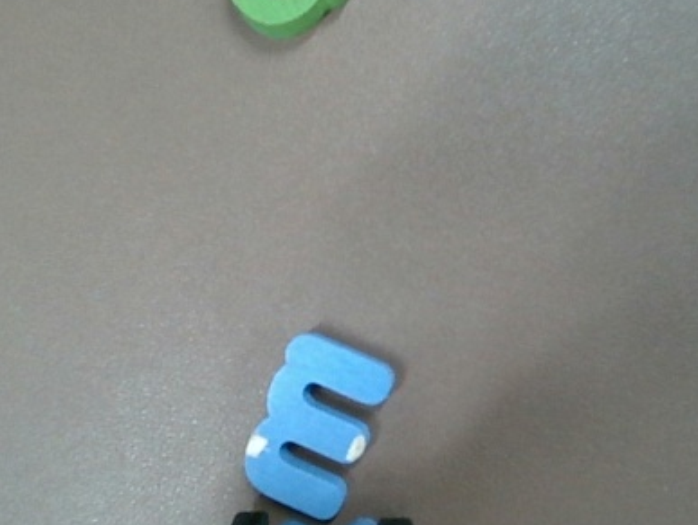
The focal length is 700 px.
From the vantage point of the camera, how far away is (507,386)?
0.151 meters

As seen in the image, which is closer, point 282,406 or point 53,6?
point 282,406

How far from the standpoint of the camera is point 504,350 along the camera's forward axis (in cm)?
15.2

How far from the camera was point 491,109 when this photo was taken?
0.155m

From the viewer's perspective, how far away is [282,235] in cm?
16.0

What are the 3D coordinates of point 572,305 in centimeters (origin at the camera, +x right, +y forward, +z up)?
(4.8, 15.0, -0.9)

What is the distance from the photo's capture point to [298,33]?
0.526ft

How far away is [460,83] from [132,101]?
0.076 meters

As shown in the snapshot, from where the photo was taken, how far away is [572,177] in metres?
0.151

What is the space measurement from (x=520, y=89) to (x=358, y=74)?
36 millimetres

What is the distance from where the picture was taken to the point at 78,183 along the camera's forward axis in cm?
16.8

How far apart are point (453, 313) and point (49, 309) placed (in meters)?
0.095

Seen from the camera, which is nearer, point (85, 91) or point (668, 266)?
point (668, 266)

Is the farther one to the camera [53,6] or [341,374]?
[53,6]

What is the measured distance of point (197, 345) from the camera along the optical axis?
162 millimetres

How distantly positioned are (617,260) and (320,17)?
0.084 meters

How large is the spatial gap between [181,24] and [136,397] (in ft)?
0.286

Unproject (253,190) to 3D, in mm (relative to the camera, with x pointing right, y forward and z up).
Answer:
(-22, 161, 16)

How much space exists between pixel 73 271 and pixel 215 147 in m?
0.045

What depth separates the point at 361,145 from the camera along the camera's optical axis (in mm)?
158

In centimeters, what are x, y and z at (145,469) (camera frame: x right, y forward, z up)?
(-4.8, 16.2, -4.9)
